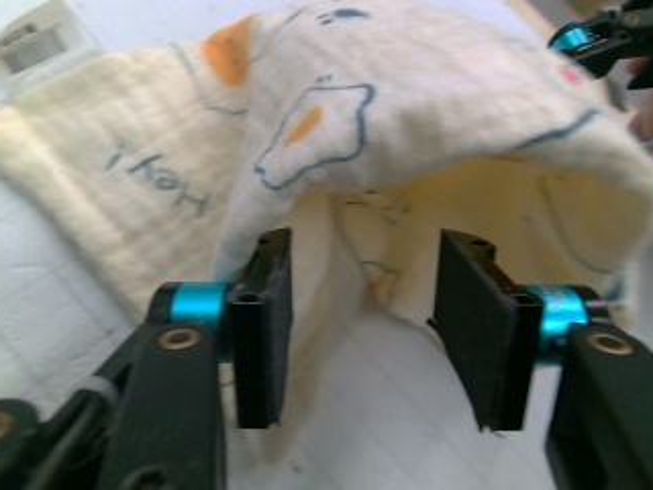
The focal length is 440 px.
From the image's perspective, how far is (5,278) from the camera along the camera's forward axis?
0.117m

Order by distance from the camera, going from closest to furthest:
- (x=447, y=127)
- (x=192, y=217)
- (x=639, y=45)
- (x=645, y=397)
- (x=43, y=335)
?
(x=645, y=397) → (x=447, y=127) → (x=43, y=335) → (x=192, y=217) → (x=639, y=45)

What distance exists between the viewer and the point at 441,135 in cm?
7.9

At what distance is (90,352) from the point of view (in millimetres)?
118

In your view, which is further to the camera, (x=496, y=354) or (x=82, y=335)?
(x=82, y=335)

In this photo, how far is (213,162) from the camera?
159mm

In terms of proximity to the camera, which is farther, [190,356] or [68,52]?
[68,52]

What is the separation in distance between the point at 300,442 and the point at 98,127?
12.2cm

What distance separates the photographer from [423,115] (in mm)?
78

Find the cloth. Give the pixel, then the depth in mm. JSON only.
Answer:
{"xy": [400, 113], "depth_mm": 79}

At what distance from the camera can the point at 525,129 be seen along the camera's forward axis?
0.078m

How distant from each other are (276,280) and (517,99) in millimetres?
54

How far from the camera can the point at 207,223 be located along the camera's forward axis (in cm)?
15.1

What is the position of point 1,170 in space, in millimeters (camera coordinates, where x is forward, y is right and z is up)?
(129, -96, 22)

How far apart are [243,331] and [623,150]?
3.06 inches

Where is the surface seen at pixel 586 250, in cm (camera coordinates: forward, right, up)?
(10.6, 6.2, -0.1)

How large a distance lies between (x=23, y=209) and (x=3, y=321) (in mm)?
34

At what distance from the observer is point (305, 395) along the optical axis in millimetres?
139
